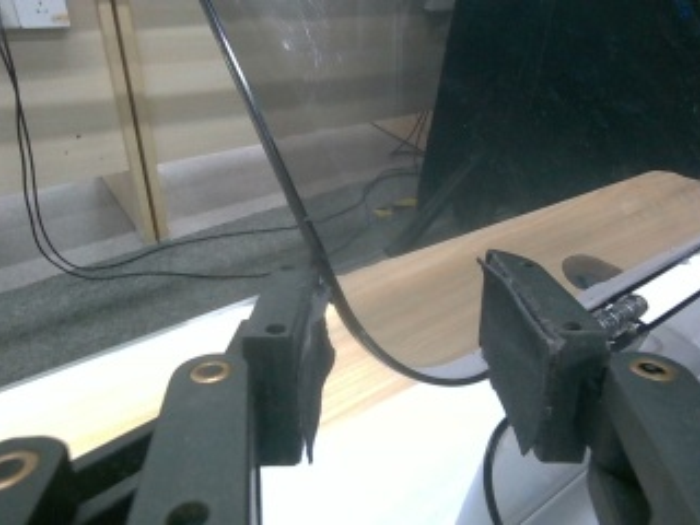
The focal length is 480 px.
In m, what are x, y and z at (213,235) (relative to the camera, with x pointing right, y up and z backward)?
(-0.414, 0.083, -1.447)

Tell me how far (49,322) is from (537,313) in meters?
1.284

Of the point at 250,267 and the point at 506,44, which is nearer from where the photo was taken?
the point at 506,44

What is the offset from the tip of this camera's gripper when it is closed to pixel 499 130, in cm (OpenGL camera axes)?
(5.1, 6.2, -8.2)

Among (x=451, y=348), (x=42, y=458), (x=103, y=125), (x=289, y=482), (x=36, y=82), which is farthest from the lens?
(x=103, y=125)

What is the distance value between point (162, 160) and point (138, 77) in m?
0.221

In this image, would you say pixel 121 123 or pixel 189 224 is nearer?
pixel 121 123

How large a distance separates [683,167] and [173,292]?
3.939 ft

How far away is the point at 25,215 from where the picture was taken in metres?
1.419

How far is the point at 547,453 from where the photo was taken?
7.6 cm

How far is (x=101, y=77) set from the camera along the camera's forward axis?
1054mm

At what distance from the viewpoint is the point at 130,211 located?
4.607ft

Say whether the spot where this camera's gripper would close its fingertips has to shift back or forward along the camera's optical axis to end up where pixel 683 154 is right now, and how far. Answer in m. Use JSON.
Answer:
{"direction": "forward", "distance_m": 0.101}

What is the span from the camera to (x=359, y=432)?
19.5 centimetres

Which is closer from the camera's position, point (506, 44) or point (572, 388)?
point (572, 388)

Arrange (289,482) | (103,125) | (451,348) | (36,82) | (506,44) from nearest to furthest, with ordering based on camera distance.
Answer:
(451,348) < (289,482) < (506,44) < (36,82) < (103,125)

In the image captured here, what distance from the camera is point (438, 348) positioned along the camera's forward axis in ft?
0.390

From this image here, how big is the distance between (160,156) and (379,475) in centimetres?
123.5

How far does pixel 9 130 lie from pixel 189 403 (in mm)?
1192

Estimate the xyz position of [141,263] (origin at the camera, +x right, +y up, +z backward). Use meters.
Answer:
(-0.574, -0.003, -1.312)

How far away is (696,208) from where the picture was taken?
19.9 centimetres

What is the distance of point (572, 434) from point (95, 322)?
4.092 ft

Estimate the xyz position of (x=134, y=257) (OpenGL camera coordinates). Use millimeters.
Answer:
(-601, 15, -1331)

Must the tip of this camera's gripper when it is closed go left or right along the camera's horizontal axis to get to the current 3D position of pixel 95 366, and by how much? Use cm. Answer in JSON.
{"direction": "left", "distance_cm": 13.8}

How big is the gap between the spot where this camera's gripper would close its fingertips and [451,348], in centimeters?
2.1

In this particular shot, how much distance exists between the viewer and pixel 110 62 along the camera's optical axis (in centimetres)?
104.9

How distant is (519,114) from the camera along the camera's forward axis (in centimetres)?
20.1
